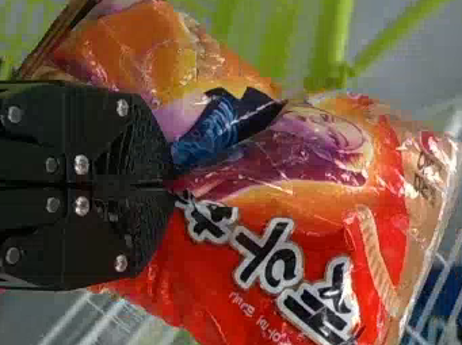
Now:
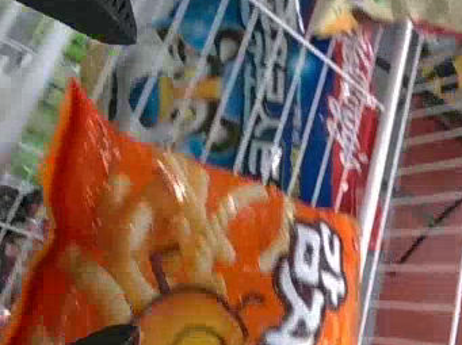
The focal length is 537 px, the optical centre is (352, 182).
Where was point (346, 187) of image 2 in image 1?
out of view
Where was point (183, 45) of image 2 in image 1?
out of view
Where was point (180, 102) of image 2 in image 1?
out of view
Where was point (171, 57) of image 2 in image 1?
out of view
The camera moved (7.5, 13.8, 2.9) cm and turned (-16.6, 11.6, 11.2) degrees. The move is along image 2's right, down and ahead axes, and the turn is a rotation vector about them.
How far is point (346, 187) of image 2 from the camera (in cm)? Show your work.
In image 1: out of view, so can't triangulate
Depth ≈ 44.1 cm
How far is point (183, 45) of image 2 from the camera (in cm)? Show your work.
In image 1: out of view, so can't triangulate
Depth ≈ 47.9 cm
